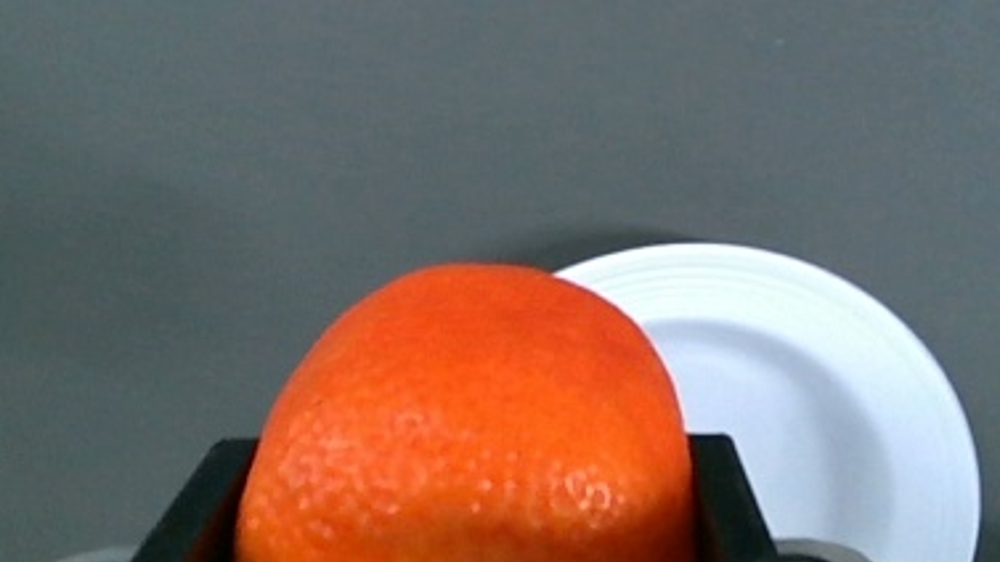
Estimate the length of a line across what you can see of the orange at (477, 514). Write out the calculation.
Actual size ≈ 5.8 cm
Edges: (240, 514), (690, 514)
Size in pixels = 690 − 240 = 450 px
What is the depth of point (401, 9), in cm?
37.1
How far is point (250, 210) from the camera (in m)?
0.38
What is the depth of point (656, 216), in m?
0.39
